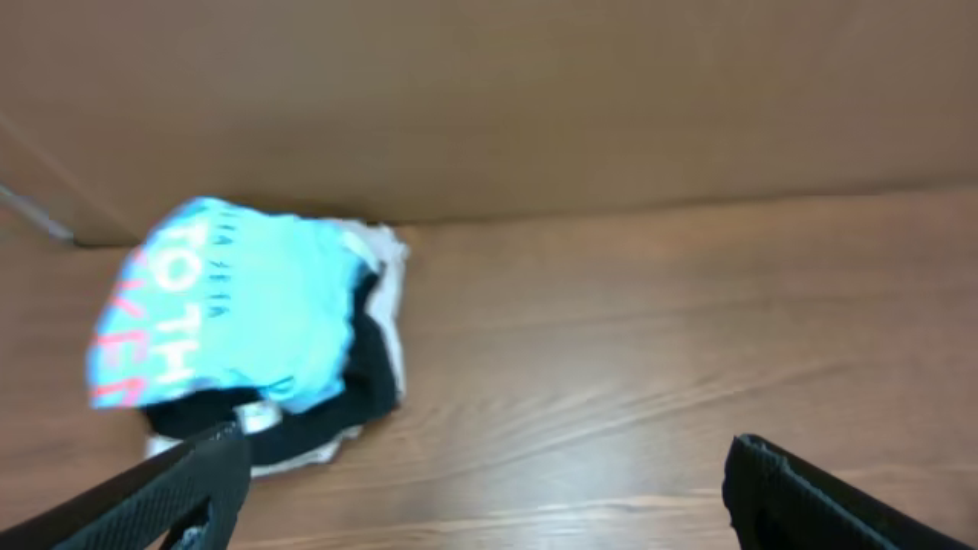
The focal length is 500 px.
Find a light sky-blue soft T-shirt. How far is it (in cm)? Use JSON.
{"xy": [245, 306], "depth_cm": 41.3}
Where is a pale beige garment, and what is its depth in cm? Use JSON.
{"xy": [395, 268], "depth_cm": 59.6}
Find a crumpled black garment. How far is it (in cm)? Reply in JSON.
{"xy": [367, 381], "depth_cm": 46.6}
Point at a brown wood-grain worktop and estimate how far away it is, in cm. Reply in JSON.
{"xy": [689, 352], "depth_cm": 61.3}
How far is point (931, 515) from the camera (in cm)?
52.7
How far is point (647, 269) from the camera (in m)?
0.670
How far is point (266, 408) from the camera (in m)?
0.433
